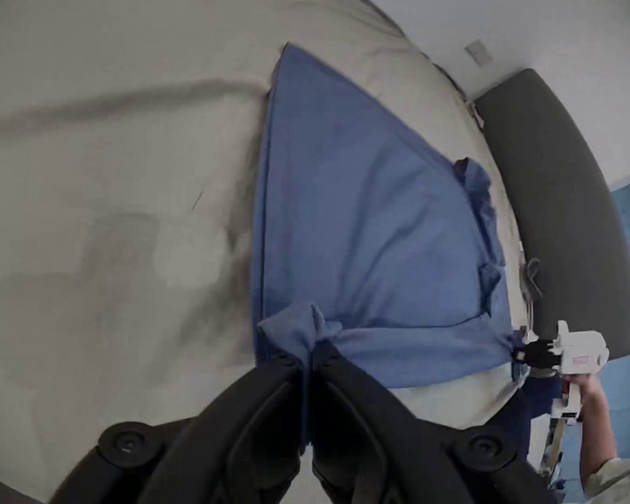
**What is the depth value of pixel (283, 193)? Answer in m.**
Pixel (283, 193) sits 0.219 meters from the camera.

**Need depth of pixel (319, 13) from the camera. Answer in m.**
The camera depth at pixel (319, 13) is 0.396 meters.

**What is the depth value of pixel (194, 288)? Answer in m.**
The camera depth at pixel (194, 288) is 0.166 meters.

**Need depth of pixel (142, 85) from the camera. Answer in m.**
Along the camera's viewing axis, pixel (142, 85) is 0.153 meters out.

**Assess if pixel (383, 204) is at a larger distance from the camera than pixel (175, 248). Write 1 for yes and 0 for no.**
1

